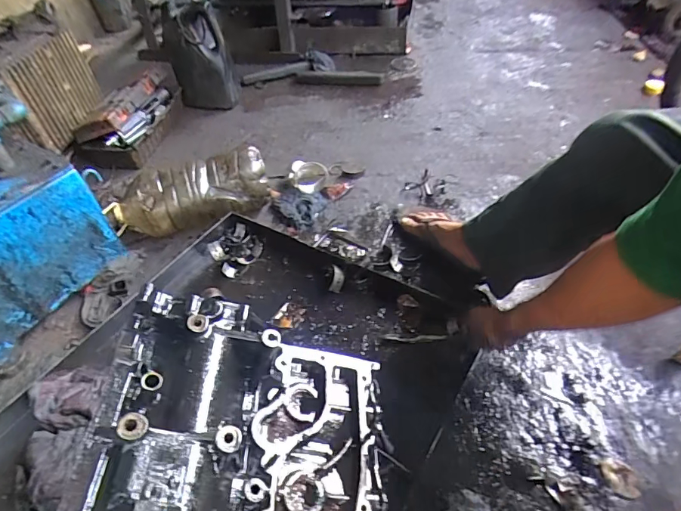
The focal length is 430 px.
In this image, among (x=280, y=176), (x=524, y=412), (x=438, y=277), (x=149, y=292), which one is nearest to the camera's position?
(x=149, y=292)

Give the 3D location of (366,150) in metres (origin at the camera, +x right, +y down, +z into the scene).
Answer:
(0.086, -0.337, 1.396)

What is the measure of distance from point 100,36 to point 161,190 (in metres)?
1.889

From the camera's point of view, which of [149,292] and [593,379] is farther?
[593,379]

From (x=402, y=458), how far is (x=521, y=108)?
48.82 inches

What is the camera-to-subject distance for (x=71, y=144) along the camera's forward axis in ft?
4.755

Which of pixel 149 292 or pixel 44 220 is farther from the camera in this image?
pixel 44 220

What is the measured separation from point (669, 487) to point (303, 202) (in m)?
0.952

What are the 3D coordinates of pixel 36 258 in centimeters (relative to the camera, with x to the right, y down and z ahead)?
(-62.2, 0.7, 88.8)

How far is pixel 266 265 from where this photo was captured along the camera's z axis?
3.436 ft

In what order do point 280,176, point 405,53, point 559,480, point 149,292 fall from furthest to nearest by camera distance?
point 405,53, point 280,176, point 559,480, point 149,292

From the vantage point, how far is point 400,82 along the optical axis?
168.8 centimetres

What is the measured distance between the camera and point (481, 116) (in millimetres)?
1468

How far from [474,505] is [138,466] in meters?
0.529

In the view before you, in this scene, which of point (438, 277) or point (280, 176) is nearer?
point (438, 277)

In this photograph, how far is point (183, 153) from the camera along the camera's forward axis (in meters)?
1.558

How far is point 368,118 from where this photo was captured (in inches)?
61.10

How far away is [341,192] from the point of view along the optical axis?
1230mm

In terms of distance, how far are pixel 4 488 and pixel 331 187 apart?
37.57 inches

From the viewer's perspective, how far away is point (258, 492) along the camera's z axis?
0.451m

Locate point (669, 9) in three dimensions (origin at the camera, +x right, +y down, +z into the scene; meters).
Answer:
(1.267, -0.948, 1.672)

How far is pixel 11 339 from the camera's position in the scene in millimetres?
914

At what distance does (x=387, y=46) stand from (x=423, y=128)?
2.012 feet
